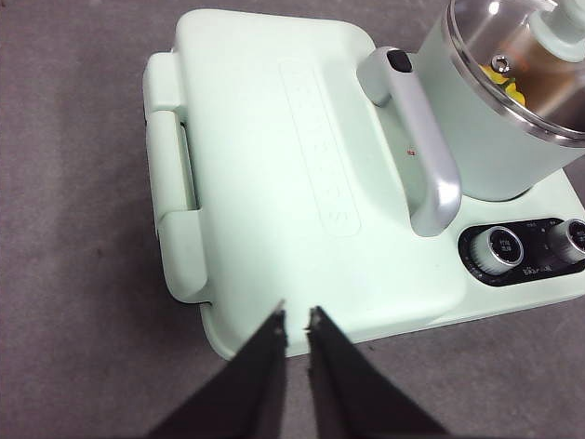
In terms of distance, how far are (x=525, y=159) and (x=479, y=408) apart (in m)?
0.198

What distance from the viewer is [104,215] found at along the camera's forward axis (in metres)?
0.321

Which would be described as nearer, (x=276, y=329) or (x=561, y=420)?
(x=276, y=329)

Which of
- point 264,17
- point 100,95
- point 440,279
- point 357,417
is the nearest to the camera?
point 357,417

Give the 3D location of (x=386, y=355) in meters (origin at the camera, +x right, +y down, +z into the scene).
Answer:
(0.074, 0.108, 0.333)

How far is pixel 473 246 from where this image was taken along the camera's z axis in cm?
32.0

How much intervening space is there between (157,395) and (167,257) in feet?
0.326

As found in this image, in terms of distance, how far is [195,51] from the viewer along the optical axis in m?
0.298

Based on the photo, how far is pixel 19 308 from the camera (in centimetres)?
27.8

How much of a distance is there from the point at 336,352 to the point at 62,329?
0.821 ft

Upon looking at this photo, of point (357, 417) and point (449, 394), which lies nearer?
point (357, 417)

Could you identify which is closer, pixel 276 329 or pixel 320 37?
pixel 276 329

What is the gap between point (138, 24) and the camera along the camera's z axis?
411mm

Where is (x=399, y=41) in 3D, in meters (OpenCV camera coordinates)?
(0.130, -0.217, 0.514)

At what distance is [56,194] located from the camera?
0.317m

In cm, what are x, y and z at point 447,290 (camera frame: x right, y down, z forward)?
(9.9, 4.5, 26.8)

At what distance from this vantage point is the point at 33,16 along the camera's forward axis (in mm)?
381

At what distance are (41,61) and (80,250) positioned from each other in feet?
0.582

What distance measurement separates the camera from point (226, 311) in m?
0.230

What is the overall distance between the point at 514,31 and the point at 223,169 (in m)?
0.289

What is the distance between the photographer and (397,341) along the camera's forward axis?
341mm

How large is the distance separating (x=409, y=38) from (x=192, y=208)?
15.55 inches

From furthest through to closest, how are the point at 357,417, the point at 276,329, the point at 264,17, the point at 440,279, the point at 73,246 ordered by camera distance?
the point at 264,17
the point at 73,246
the point at 440,279
the point at 276,329
the point at 357,417
